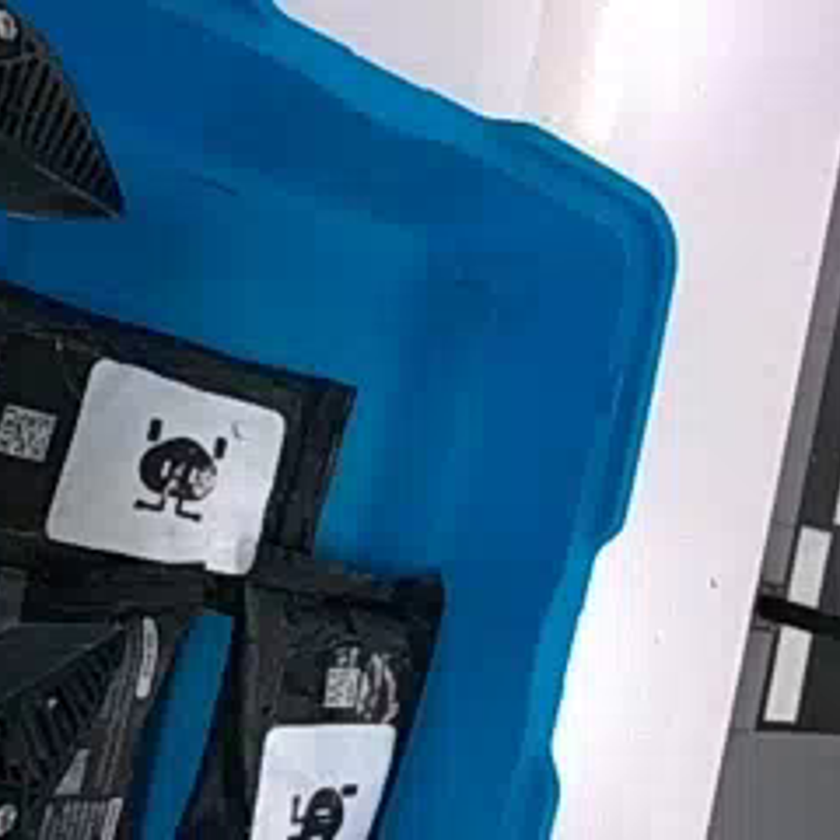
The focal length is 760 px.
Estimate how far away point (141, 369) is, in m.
0.240
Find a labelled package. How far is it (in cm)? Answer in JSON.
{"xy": [103, 446], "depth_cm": 23.5}
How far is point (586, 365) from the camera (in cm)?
27.2
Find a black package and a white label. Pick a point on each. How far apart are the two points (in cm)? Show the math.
Black package: pixel (337, 628), depth ≈ 26.5 cm
White label: pixel (176, 446), depth ≈ 24.7 cm
Gap in the image plane ≈ 8.2 cm
Depth gap = 26.5 - 24.7 = 1.8 cm
Distance = √(gap in the image plane² + depth gap²) = √(8.2² + 1.8²) = 8.4 cm
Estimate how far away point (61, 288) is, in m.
0.241
